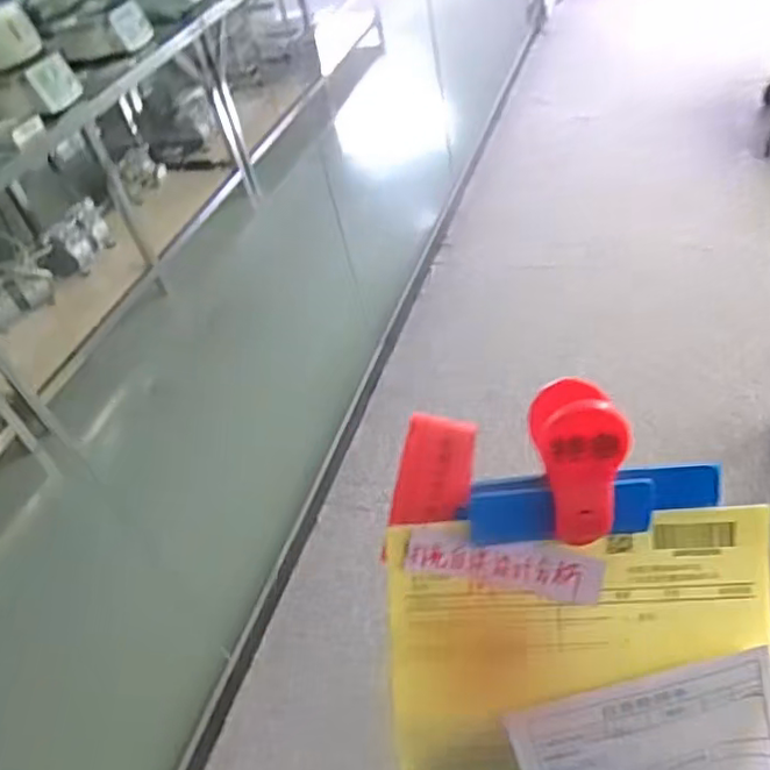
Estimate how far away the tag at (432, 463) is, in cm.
26.6
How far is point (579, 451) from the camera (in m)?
0.245
